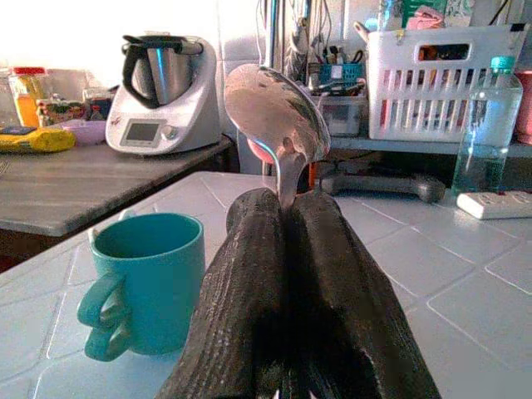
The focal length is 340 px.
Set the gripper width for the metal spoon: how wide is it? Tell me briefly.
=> roughly 3.0 cm
